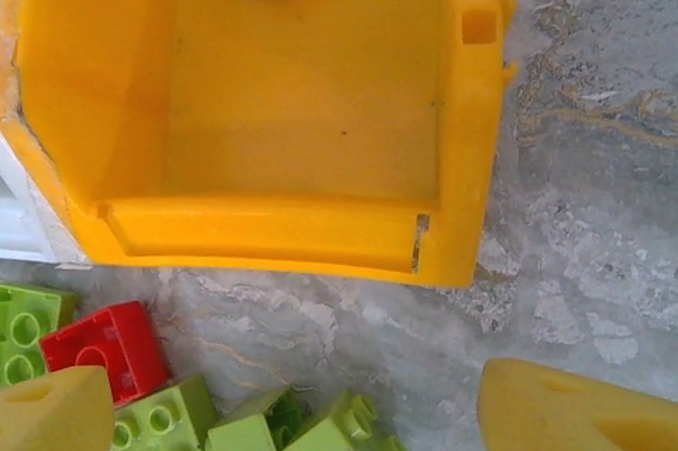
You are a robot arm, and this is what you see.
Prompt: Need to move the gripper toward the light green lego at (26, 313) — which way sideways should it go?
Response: left

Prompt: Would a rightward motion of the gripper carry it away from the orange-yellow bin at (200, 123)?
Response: yes

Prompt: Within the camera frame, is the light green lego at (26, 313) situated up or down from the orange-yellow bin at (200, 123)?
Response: down

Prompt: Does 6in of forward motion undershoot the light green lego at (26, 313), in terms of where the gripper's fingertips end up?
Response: no

